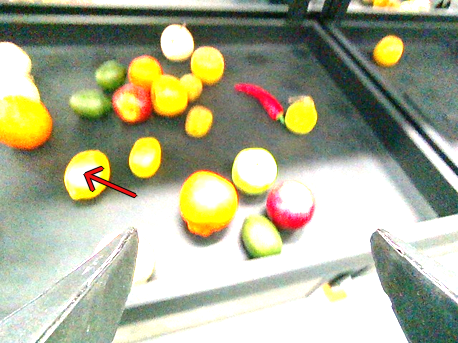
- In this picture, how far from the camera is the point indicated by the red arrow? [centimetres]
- Estimated at 47.1 centimetres.
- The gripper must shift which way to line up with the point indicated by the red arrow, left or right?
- Left, no doubt.
